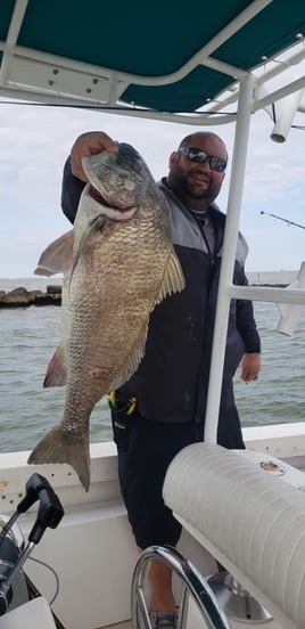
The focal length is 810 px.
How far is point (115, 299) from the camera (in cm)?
211.1
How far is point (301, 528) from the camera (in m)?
1.869
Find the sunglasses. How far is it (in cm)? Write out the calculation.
Location: (204, 157)
Edges: (179, 148), (225, 166)
Size in the image = sqrt((225 - 179)^2 + (166 - 148)^2) = 49 px
Real size: about 16.3 cm
Distance = focal length * real size / size in the image = 810 * 16.3 / 49 = 269.4 cm
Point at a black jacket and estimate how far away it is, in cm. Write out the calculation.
Location: (184, 320)
Edges: (164, 184), (198, 421)
Size in the image = sqrt((198 - 164)^2 + (421 - 184)^2) = 239 px
Real size: about 76.6 cm
Distance = focal length * real size / size in the image = 810 * 76.6 / 239 = 259.6 cm
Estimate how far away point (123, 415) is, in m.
2.663
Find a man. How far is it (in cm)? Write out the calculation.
Location: (175, 348)
Edges: (158, 628), (189, 136)
Size in the image = sqrt((189 - 158)^2 + (628 - 136)^2) = 493 px
Real size: about 159.2 cm
Distance = focal length * real size / size in the image = 810 * 159.2 / 493 = 261.6 cm
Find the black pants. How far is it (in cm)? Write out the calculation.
Location: (153, 467)
Edges: (135, 540), (175, 424)
Size in the image = sqrt((175 - 135)^2 + (540 - 424)^2) = 123 px
Real size: about 39.8 cm
Distance = focal length * real size / size in the image = 810 * 39.8 / 123 = 262.1 cm
